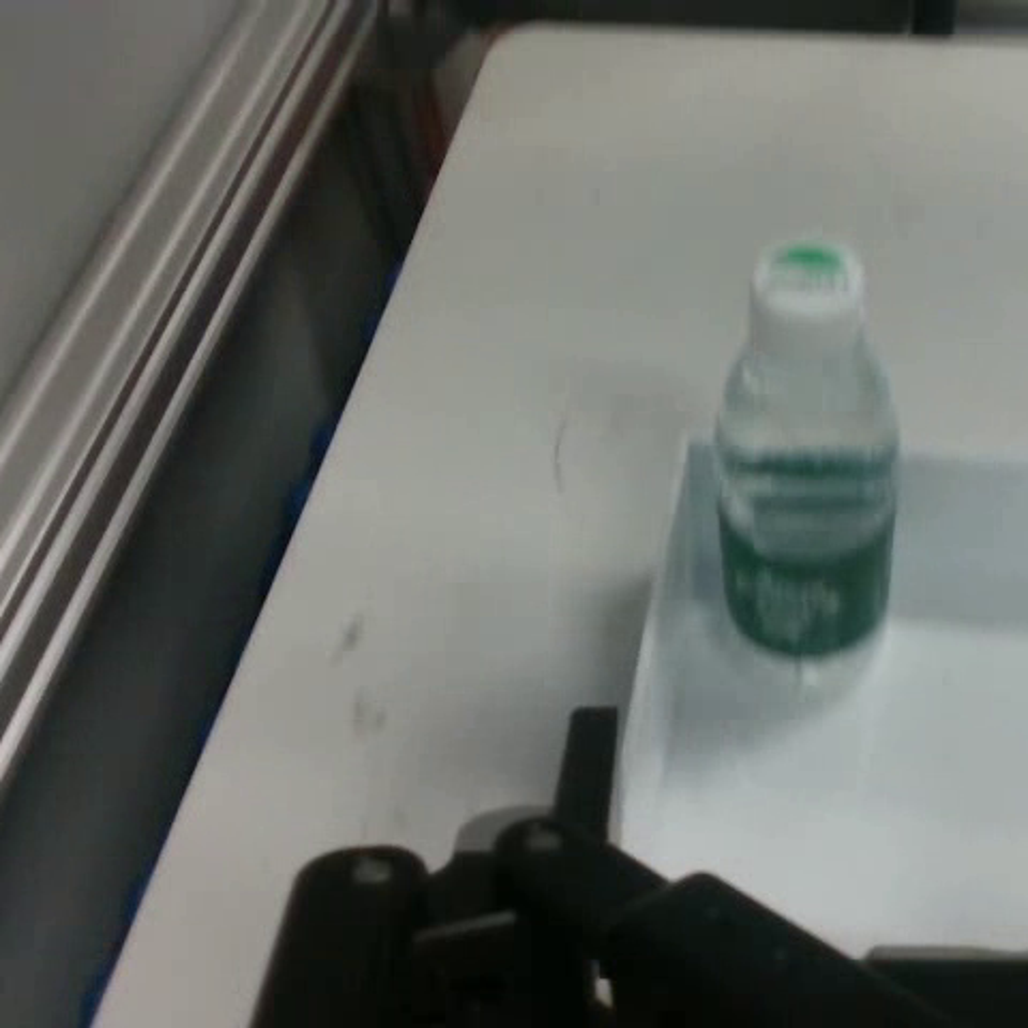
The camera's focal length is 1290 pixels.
To pick up the bottle near 806,463, how wide is it across?
0.055 meters

How far apart, point to point, are the bottle near 806,463 and the worktop near 536,322?
0.266 meters

Which of the bottle near 806,463 or the white box near 1007,729 is the shorter distance from the camera?
The bottle

From where this photo was taken, how far away is the worktop near 536,322?
0.615 meters

